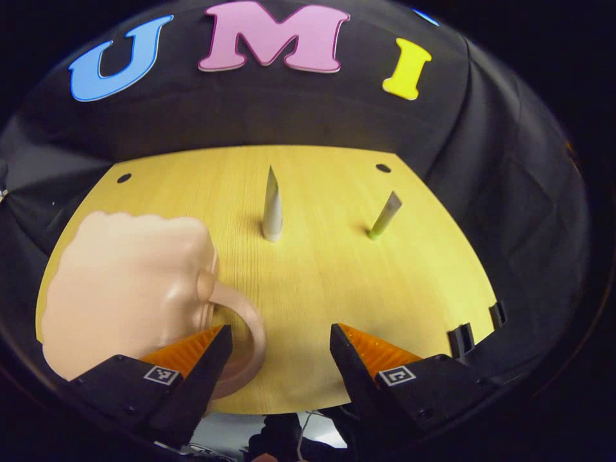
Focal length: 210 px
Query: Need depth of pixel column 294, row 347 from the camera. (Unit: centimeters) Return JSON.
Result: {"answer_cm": 25.5}
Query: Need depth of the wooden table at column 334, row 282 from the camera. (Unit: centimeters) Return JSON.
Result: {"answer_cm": 34.2}
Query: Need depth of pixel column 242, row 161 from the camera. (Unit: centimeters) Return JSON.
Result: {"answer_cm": 54.0}
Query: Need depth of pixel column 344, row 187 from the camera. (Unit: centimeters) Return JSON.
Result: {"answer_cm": 52.2}
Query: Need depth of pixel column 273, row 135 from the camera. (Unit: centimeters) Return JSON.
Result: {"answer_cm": 57.5}
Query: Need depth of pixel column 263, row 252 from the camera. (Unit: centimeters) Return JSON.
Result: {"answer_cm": 35.9}
